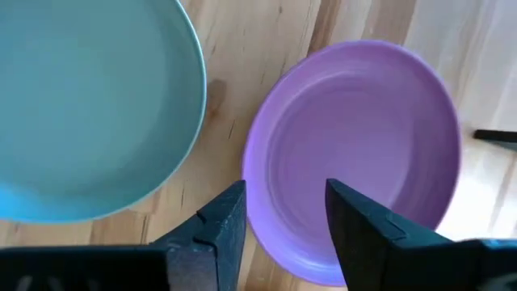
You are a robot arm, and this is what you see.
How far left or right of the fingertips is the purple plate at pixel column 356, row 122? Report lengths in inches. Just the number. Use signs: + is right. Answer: 3
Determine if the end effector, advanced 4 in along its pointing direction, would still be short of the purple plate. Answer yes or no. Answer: Yes
